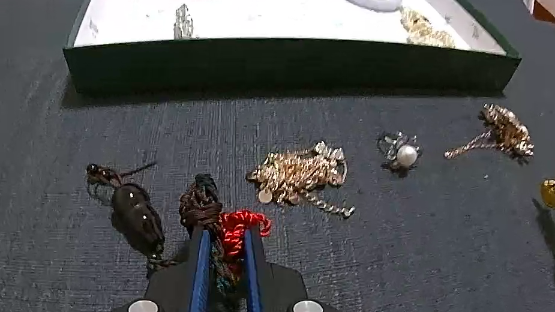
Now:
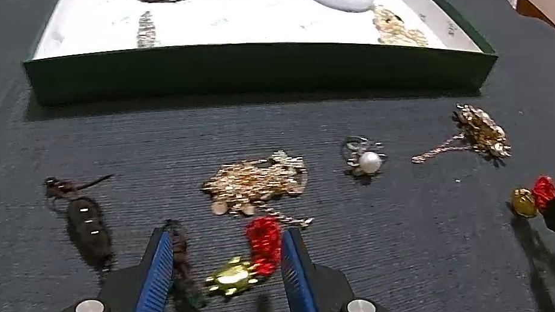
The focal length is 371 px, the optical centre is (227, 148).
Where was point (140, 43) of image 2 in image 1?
[178, 35]
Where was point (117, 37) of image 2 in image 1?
[154, 29]
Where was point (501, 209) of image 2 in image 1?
[526, 205]
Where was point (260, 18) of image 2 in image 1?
[293, 15]
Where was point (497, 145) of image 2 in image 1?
[522, 144]
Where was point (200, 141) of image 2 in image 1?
[242, 132]
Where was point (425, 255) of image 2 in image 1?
[458, 246]
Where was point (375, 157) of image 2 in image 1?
[412, 151]
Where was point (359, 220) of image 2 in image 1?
[396, 211]
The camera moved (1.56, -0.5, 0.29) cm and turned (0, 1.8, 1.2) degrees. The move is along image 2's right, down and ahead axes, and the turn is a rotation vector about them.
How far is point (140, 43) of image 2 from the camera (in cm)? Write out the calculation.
In image 1: (178, 35)
Lens distortion: too large to triangulate
Estimated depth ~ 24.4 cm
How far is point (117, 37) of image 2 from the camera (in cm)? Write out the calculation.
In image 1: (154, 29)
Lens distortion: too large to triangulate
Estimated depth ~ 25.4 cm
